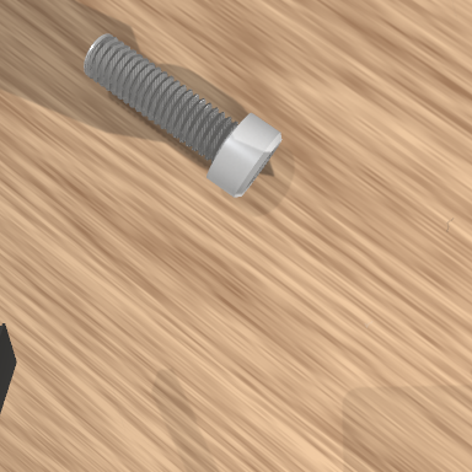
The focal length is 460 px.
Does the bolt located at x=184, y=114 sit on the left-hand side of the gripper in this picture? Write 1 for yes and 0 for no. 1
Relative to where the hand is now, is the surface at x=454, y=167 left or right? Reply in plain English. For the surface at x=454, y=167, it's right.
Where does the surface at x=106, y=199 sit, left or right, with respect to the gripper? Reply in plain English. It's left for the surface at x=106, y=199.
Where along the depth axis is the surface at x=106, y=199, counting from the camera? Reply in plain English. The depth is 17.3 centimetres.
Quick check: fingertips to the bolt located at x=184, y=114, along the approach axis, how far? Reply in plain English. About 6.8 centimetres along the axis.
